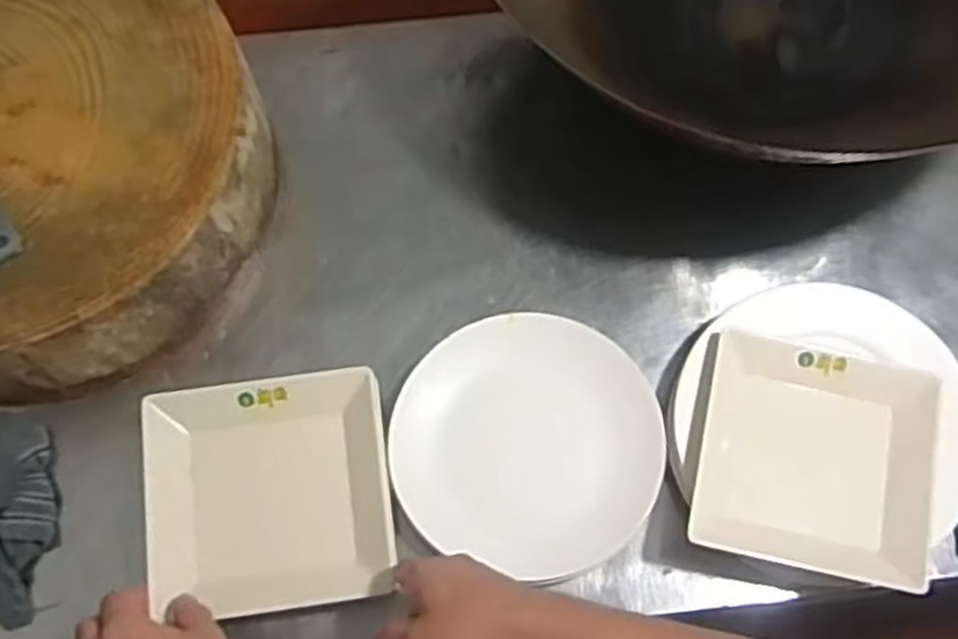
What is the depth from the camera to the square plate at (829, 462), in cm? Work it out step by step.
Edge pixels: (690, 432), (935, 487)
Real size across the line of sight ≈ 20.3 cm
Size in the image = sqrt((935 - 690)^2 + (487 - 432)^2) = 251 px
Focal length ≈ 870 px
Distance from the camera = focal length * real size / size in the image = 870 * 20.3 / 251 = 70.4 cm
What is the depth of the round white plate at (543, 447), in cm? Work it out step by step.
Edge pixels: (386, 447), (666, 447)
Real size across the line of sight ≈ 23.6 cm
Size in the image = 666 - 386 = 280 px
Distance from the camera = focal length * real size / size in the image = 870 * 23.6 / 280 = 73.3 cm
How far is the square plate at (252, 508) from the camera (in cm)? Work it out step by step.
Edge pixels: (144, 496), (391, 496)
Real size across the line of sight ≈ 20.0 cm
Size in the image = 391 - 144 = 247 px
Distance from the camera = focal length * real size / size in the image = 870 * 20.0 / 247 = 70.4 cm
